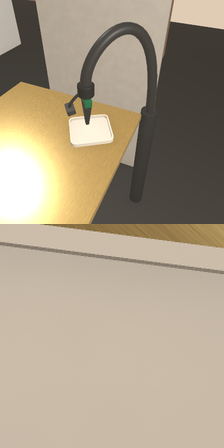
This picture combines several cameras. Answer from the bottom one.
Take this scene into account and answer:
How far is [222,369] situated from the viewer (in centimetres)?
13.8

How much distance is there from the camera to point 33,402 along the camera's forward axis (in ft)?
0.464

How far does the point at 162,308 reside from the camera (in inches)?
5.34

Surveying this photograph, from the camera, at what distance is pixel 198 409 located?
0.140 metres

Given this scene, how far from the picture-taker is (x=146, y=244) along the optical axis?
119 millimetres

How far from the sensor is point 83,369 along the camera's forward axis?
0.139 metres
